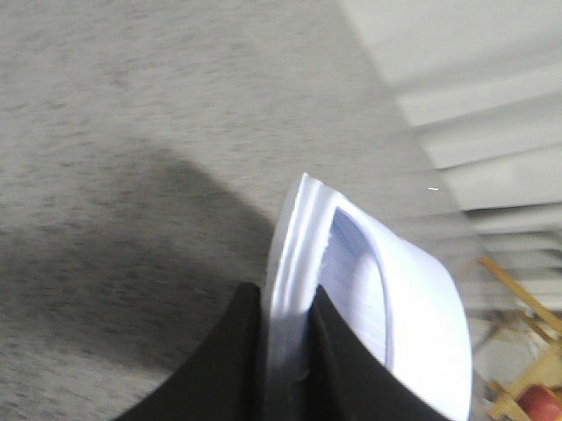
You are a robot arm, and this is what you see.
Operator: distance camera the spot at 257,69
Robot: Estimated at 29.9 centimetres.
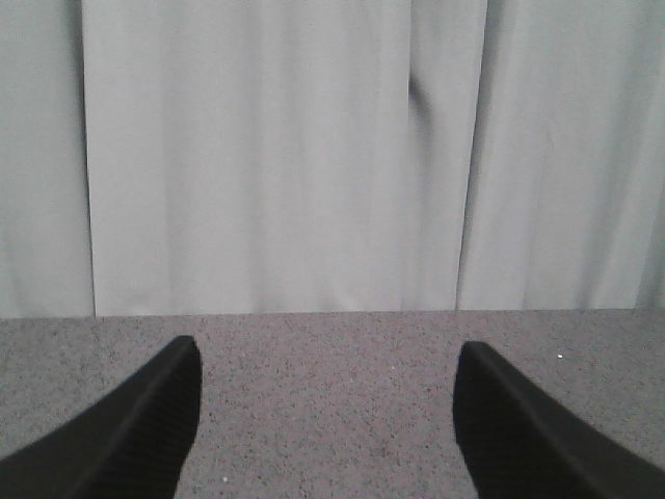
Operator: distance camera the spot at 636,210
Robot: Estimated at 64.8 centimetres.
